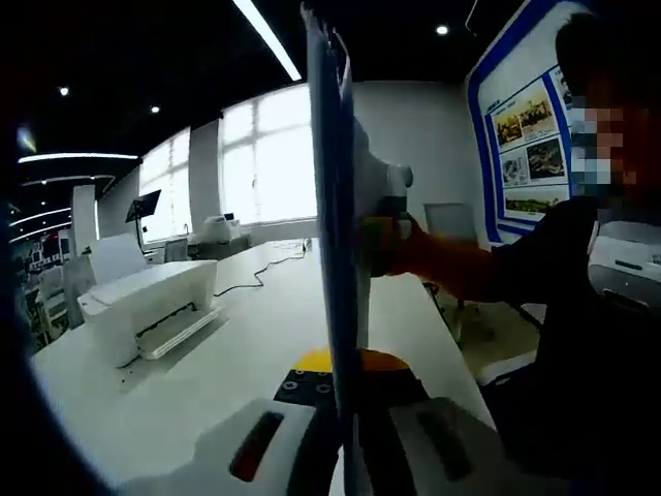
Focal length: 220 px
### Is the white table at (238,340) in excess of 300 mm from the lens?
yes

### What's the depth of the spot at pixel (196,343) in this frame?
36.8 cm

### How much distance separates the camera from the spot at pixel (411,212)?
229.8 cm

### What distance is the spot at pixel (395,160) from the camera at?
221.8 cm

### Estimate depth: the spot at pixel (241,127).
238.7 cm

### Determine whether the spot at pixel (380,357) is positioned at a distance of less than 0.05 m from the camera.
no

